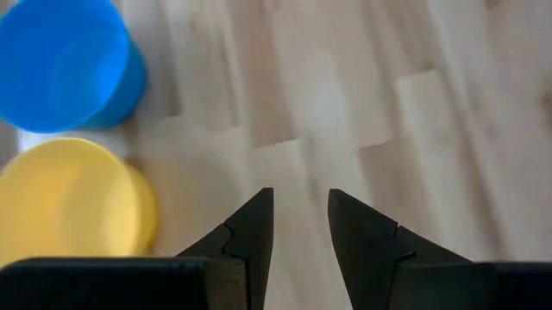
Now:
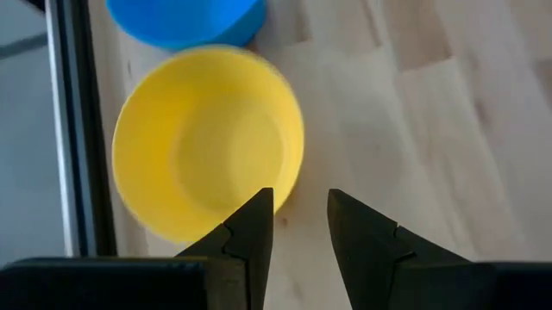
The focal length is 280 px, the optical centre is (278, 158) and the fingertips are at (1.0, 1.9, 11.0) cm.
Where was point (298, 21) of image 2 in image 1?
[173, 95]
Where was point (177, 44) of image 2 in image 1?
[51, 126]
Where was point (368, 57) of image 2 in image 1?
[228, 133]
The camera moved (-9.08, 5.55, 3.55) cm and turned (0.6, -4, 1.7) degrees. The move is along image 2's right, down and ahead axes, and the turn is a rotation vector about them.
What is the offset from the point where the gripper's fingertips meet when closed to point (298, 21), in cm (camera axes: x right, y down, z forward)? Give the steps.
Match in image 1: (173, 95)
Lens distortion: small
Corrected for the turn = (173, 95) rotated by (-0.6, 4, -1.7) degrees = (193, 102)
Disparity in x = 193 - 298 = -105 px
Pixels from centre = 193 - 278 = -85 px
Depth = (focal length * move right - pixels from centre * move ahead) / disparity = (280 * (-9.08) - (-85) * 3.55) / (-105) = (-2542.4 - (-301.75)) / (-105) = -2240.65 / (-105) = 21.3 cm
Right of the camera = (x - centre x) * depth / focal length = (298 - 278) * 21.3 / 280 = 1.5 cm
Down from the camera = (y - centre y) * depth / focal length = (21 - 158) * 21.3 / 280 = -10.4 cm
Offset = (right, down, depth) - fingertips = (1.5, -10.4, 21.3) - (1.0, 1.9, 11.0) = (0.5, -12.3, 10.3) cm
Would closing now pinch that exact spot? no
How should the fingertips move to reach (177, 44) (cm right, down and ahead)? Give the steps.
Match in image 1: (51, 126)
Lens distortion: small
Corrected for the turn = (51, 126) rotated by (-0.6, 4, -1.7) degrees = (81, 137)
Disparity in x = 81 - 177 = -96 px
Pixels from centre = 81 - 278 = -197 px
Depth = (focal length * move right - pixels from centre * move ahead) / disparity = (280 * (-9.08) - (-197) * 3.55) / (-96) = (-2542.4 - (-699.35)) / (-96) = -1843.05 / (-96) = 19.2 cm
Right of the camera = (x - centre x) * depth / focal length = (177 - 278) * 19.2 / 280 = -6.9 cm
Down from the camera = (y - centre y) * depth / focal length = (44 - 158) * 19.2 / 280 = -7.8 cm
Offset = (right, down, depth) - fingertips = (-6.9, -7.8, 19.2) - (1.0, 1.9, 11.0) = (-7.9, -9.7, 8.2) cm
Would closing now pinch that exact spot? no
